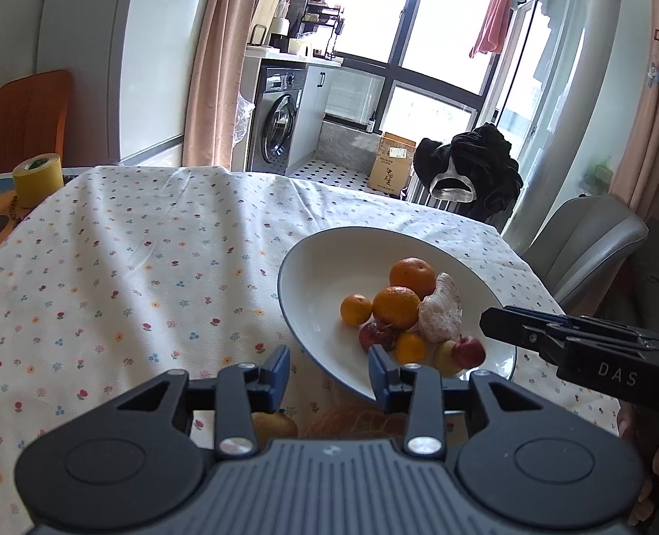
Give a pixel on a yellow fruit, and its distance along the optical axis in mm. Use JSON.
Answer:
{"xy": [444, 358], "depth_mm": 229}

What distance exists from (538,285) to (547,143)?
0.987m

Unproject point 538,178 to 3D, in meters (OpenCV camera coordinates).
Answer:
(0.854, -0.372, 1.075)

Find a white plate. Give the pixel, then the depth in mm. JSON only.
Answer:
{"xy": [316, 286], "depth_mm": 271}

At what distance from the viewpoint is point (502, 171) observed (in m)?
1.049

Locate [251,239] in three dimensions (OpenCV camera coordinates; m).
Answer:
(-0.078, -0.029, 0.316)

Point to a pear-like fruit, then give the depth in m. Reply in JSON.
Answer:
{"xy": [275, 426], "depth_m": 0.162}

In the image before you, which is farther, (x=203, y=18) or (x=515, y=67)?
(x=515, y=67)

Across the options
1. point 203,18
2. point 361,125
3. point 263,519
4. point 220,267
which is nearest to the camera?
point 263,519

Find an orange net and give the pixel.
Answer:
(351, 421)

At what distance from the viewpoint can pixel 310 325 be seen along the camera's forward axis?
0.234 metres

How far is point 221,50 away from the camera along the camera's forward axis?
898mm

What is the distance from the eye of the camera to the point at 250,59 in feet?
4.120

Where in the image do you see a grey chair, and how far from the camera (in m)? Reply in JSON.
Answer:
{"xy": [593, 242], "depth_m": 0.837}

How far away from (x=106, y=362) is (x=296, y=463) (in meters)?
0.194

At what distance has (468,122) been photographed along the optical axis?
2401 millimetres

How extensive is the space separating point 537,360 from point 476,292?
0.106 m

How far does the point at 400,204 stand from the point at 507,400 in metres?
0.453

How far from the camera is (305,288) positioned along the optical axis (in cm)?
25.8

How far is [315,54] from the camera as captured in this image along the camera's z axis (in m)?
2.178

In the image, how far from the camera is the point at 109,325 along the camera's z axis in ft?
0.648

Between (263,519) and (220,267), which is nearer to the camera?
(263,519)
